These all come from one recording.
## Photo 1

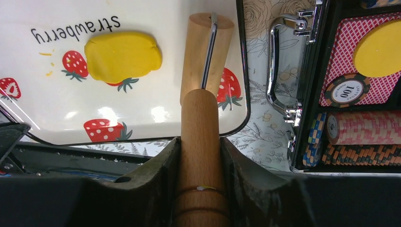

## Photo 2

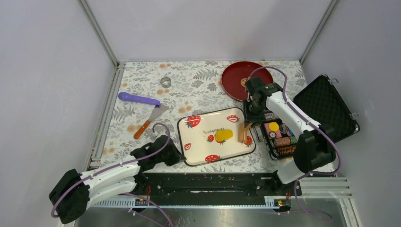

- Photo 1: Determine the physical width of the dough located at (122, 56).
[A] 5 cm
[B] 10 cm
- [A]
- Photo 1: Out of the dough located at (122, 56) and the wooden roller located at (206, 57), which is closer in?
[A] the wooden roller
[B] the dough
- [A]
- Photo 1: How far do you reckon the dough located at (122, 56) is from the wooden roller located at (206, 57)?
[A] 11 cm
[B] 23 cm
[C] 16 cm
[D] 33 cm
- [A]
